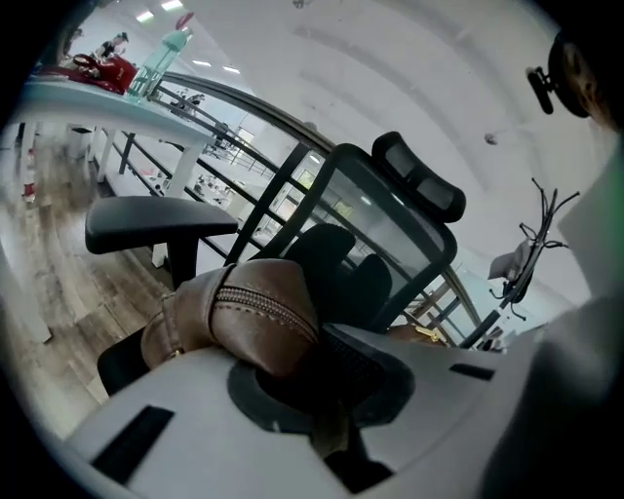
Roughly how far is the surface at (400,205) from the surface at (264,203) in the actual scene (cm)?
54.0 cm
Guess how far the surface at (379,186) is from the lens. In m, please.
0.406 m
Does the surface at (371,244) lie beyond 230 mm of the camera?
yes
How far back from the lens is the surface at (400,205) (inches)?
16.0 in
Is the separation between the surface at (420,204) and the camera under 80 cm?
yes
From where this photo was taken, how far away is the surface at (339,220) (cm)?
40.7 cm
